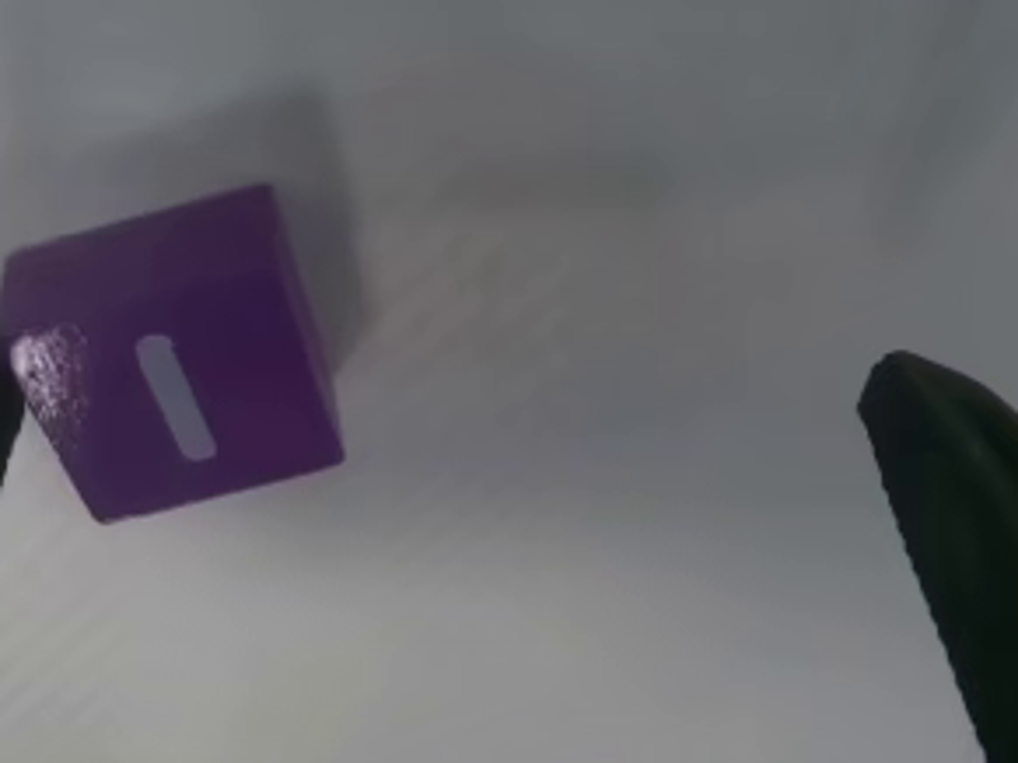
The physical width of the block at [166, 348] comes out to 3.0cm.
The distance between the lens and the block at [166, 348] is 11.4cm.
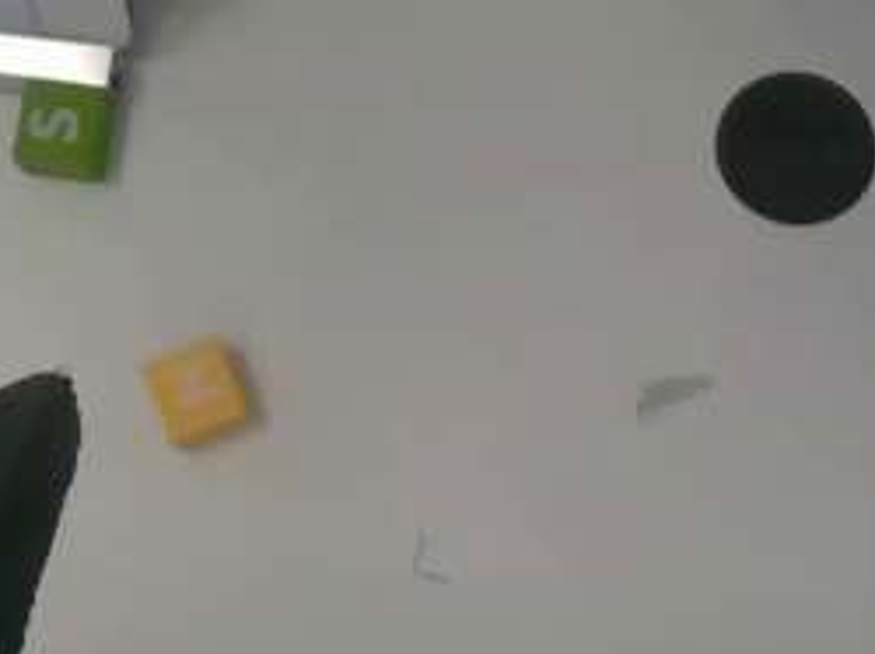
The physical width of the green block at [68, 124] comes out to 3.4cm.
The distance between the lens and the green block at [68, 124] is 40.5cm.
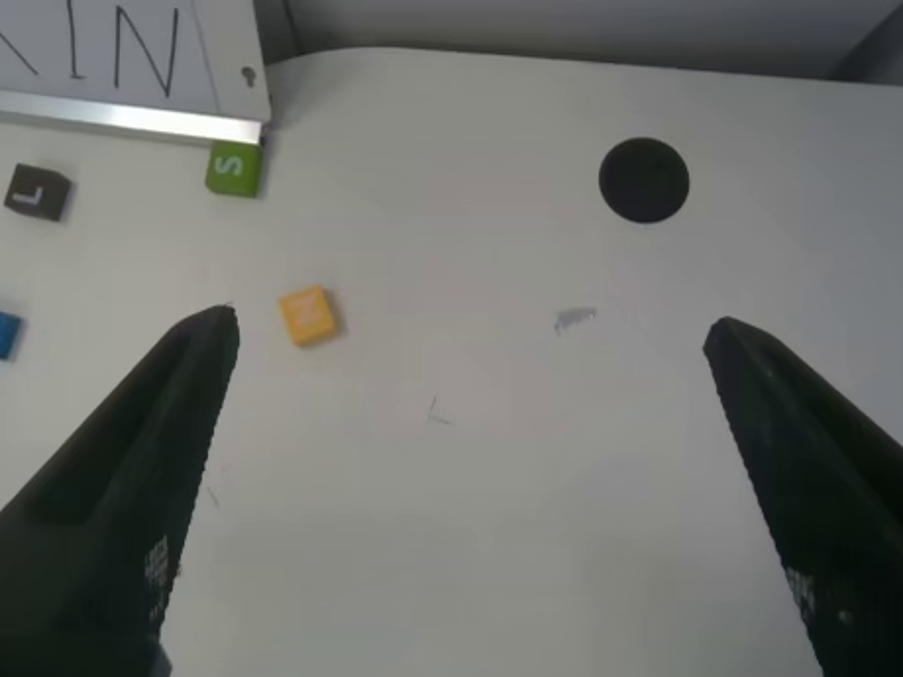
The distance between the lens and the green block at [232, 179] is 40.5cm.
